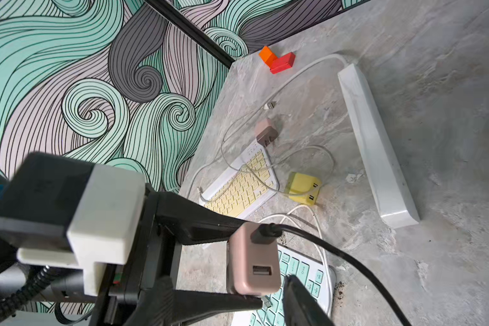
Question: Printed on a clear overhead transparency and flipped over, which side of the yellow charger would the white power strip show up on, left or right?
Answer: left

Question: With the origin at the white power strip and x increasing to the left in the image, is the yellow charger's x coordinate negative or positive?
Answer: positive

